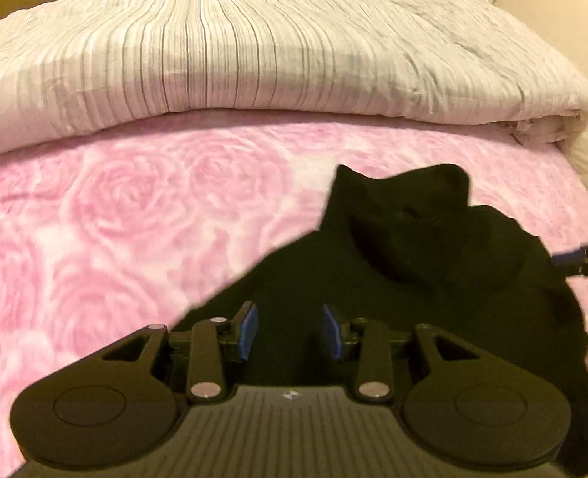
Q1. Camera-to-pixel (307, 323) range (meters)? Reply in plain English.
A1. Pixel (307, 323) sits about 0.199 meters away.

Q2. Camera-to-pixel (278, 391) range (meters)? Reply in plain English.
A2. Pixel (278, 391) sits about 0.061 meters away.

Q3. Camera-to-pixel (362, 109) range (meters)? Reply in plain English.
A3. Pixel (362, 109) sits about 0.360 meters away.

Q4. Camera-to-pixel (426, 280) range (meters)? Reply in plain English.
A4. Pixel (426, 280) sits about 0.238 meters away.

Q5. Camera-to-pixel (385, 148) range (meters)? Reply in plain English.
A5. Pixel (385, 148) sits about 0.361 meters away.

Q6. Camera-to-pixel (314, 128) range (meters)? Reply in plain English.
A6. Pixel (314, 128) sits about 0.346 meters away.

